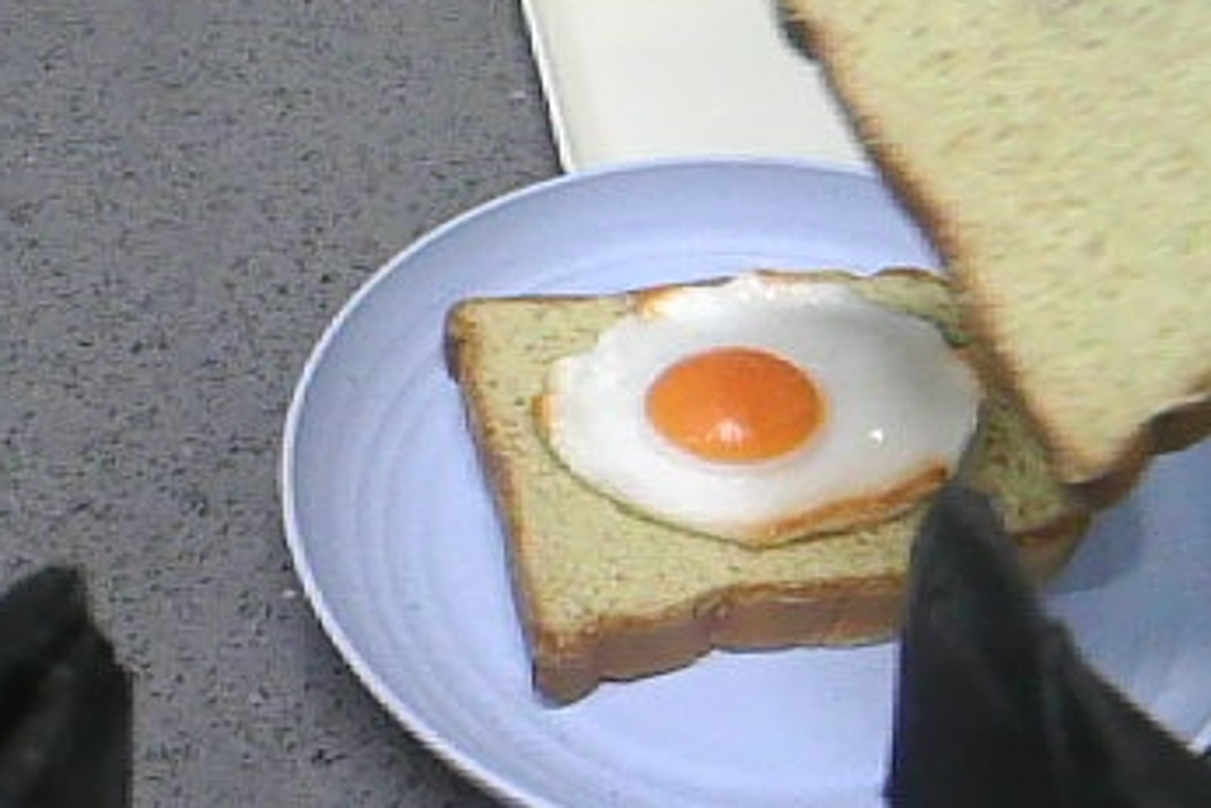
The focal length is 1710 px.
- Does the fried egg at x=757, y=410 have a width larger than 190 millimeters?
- No
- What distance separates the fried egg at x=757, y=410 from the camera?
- 39.9 centimeters
